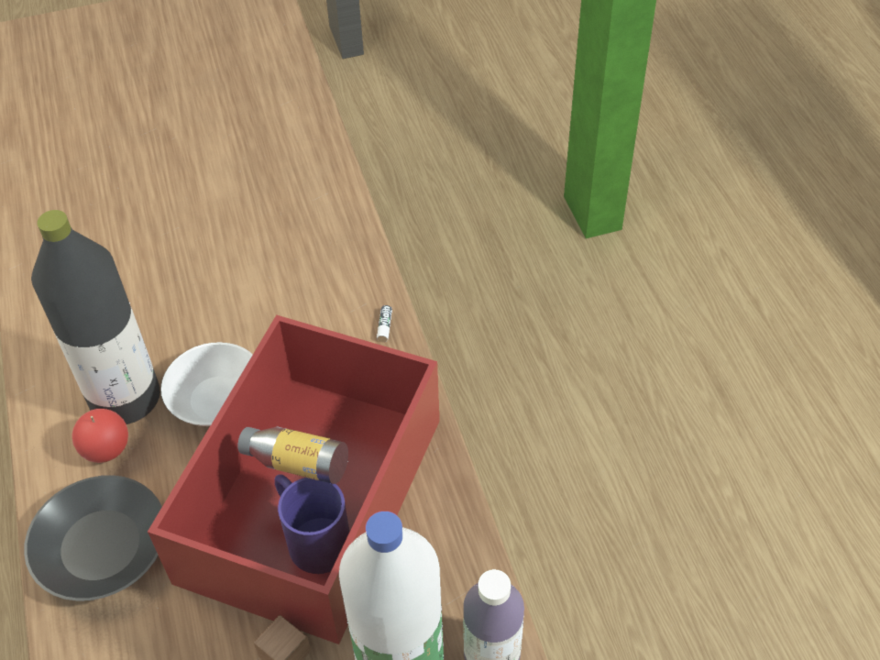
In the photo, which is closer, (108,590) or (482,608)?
(482,608)

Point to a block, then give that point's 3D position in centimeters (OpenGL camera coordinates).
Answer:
(282, 642), at (-16.0, -31.8, -117.3)

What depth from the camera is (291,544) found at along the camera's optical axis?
122.4 centimetres

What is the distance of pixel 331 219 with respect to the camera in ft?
5.230

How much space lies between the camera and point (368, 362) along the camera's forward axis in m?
1.328

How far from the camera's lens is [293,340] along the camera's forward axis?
135.1 cm

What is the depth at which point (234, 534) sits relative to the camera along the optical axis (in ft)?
4.234

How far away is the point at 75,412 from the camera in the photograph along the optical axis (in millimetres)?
1403

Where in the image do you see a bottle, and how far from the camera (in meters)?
[296,453], 1.207 meters

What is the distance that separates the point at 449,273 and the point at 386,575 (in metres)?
1.606

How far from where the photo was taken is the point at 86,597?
122.5cm

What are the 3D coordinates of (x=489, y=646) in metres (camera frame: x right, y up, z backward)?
(0.048, -0.308, -1.117)

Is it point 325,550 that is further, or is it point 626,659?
point 626,659

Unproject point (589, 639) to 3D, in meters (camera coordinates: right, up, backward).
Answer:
(0.261, -0.539, -2.005)

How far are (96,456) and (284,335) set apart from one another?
0.255 meters

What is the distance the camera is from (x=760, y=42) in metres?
3.006

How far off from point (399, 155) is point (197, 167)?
3.773 ft

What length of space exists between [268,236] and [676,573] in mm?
1007

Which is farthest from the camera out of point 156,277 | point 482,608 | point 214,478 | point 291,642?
point 156,277
